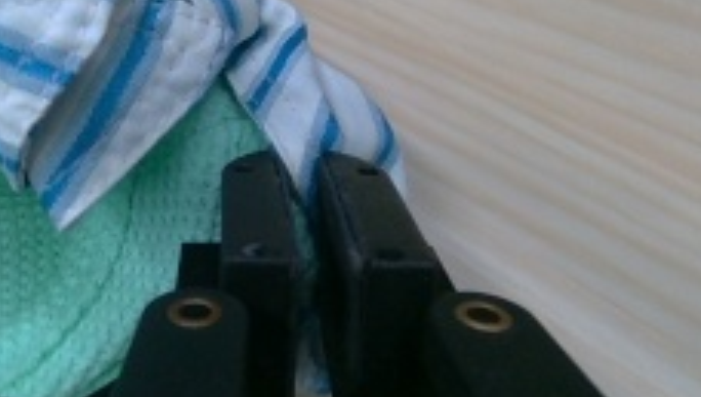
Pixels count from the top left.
What depth does the camera see the blue-and-white striped collar @ <106, 41> at? 3.4 inches
Which sits in front relative to the camera, the surface at <671, 250> or the surface at <109, 75>? The surface at <109, 75>
How far away from the viewer does the surface at <594, 336> sit? 5.4 inches
Estimate the true distance between the blue-and-white striped collar @ <106, 41> and the surface at <1, 343>. 2.0 inches
So how far away from us is the surface at <139, 300> in this picture? 4.1 inches
If you measured straight from the surface at <139, 300> to the surface at <216, 10> with a ruler, what would you get? 1.9 inches
Next: the surface at <361, 32> or the surface at <216, 10>, which is closer to the camera? The surface at <216, 10>
